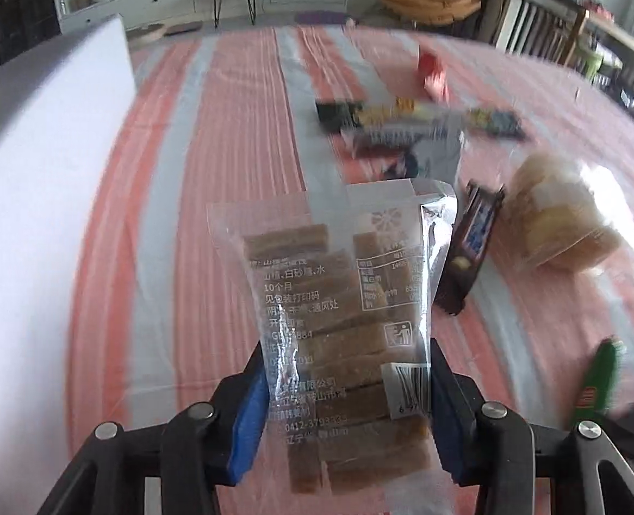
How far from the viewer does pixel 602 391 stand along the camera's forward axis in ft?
0.391

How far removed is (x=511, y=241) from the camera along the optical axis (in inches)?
8.02

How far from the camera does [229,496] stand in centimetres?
11.5

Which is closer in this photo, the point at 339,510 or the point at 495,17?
the point at 339,510

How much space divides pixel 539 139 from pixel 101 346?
42.8cm

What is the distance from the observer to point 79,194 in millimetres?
193

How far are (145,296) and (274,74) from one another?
0.275 m

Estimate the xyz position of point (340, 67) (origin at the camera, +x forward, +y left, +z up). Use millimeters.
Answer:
(345, -23, 221)

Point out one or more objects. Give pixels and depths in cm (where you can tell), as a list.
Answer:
- green stick [594,382]: 12.7 cm
- red packet [430,72]: 30.3 cm
- dark chocolate bar [471,246]: 17.5 cm
- bagged bread loaf [558,224]: 15.7 cm
- striped tablecloth [211,169]: 23.0 cm
- white board [15,191]

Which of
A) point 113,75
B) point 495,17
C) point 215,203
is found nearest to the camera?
point 215,203

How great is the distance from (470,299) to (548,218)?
6.9 cm

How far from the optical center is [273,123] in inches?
10.54

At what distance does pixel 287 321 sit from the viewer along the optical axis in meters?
0.100

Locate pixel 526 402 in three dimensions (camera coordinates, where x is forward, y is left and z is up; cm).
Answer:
(14.0, -10.9, -7.7)

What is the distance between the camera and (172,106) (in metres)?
0.286

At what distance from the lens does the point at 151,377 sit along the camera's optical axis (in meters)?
0.144

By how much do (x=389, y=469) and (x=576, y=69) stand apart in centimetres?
227.4

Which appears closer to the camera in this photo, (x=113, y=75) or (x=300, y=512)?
(x=300, y=512)
